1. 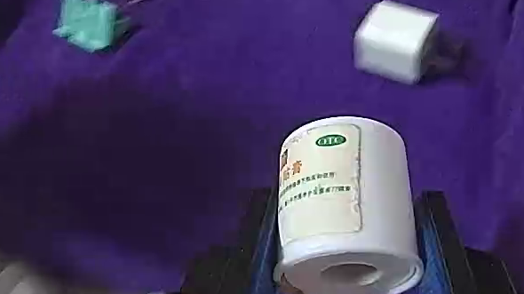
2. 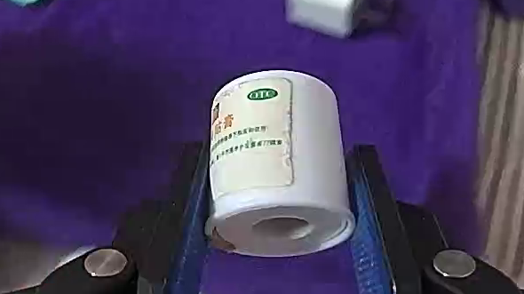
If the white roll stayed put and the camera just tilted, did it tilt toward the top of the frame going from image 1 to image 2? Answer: no
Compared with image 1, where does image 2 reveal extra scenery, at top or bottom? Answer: bottom
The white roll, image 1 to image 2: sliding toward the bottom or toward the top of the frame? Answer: toward the top
